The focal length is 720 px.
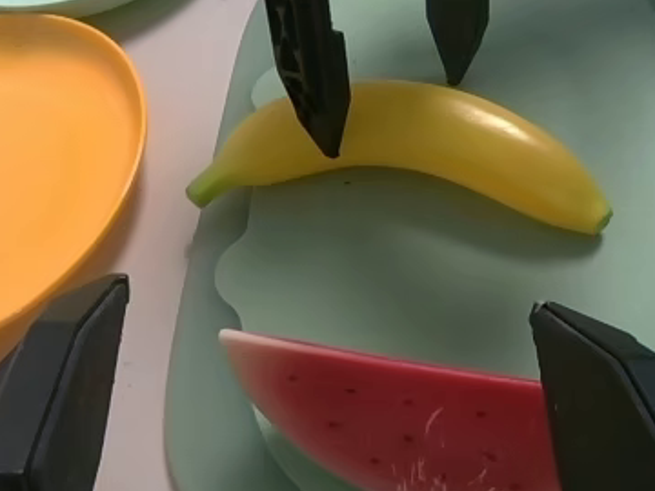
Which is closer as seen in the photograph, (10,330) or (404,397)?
(404,397)

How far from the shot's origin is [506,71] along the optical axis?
32.7cm

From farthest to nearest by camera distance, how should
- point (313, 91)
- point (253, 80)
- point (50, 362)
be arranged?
point (253, 80)
point (313, 91)
point (50, 362)

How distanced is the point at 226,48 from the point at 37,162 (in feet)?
0.363

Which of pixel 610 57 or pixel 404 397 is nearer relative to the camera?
pixel 404 397

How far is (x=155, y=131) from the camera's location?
0.343 meters

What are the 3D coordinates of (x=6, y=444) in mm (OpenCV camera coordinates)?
(-36, 23, 78)

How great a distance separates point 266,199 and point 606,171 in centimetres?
13.5

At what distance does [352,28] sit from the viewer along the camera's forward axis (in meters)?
0.357

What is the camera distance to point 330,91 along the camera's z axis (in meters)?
0.261

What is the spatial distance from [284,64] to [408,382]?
0.460 feet

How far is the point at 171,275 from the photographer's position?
0.298 metres

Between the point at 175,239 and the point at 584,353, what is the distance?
0.740 feet

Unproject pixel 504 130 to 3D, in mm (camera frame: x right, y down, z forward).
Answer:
(64, -42, 267)

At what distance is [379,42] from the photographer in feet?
1.142

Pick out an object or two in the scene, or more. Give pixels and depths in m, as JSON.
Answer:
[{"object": "banana", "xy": [417, 150], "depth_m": 0.279}]

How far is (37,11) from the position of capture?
372 millimetres

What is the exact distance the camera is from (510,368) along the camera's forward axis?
0.832ft
